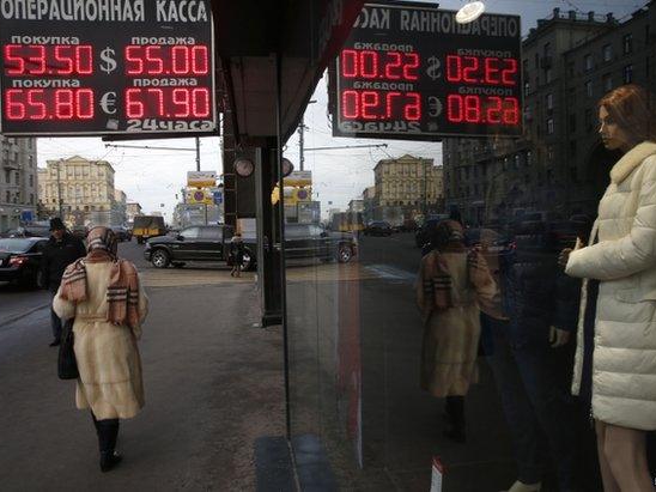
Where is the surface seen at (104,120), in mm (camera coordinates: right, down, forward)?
(-3163, -1781, 8943)

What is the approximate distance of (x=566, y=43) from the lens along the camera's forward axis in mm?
1426

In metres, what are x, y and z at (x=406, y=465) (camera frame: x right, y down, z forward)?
(0.29, 0.80, 2.29)

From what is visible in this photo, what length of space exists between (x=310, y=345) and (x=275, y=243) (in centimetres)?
663

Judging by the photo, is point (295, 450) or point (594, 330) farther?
point (295, 450)

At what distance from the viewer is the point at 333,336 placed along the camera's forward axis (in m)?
3.54

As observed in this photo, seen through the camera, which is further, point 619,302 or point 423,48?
point 423,48

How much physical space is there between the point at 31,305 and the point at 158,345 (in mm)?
5998

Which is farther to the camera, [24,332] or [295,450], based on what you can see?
[24,332]

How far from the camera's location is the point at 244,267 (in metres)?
21.8

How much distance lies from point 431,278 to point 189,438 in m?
3.54

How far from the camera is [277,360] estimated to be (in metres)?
7.62

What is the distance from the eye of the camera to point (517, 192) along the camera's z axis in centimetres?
152

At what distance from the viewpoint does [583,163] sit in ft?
4.54

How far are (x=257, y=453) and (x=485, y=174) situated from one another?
3488mm

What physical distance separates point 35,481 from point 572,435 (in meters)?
3.70

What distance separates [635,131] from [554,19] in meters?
0.36

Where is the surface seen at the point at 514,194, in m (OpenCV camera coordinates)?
(0.46, -0.13, 1.53)

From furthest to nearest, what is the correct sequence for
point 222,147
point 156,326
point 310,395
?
point 222,147 > point 156,326 > point 310,395

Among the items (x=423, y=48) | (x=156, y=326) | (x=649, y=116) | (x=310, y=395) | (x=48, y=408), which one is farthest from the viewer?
(x=156, y=326)

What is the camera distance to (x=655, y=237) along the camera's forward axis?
1265mm

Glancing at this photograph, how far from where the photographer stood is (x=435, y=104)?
6.14 ft

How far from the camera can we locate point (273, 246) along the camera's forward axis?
36.2 feet
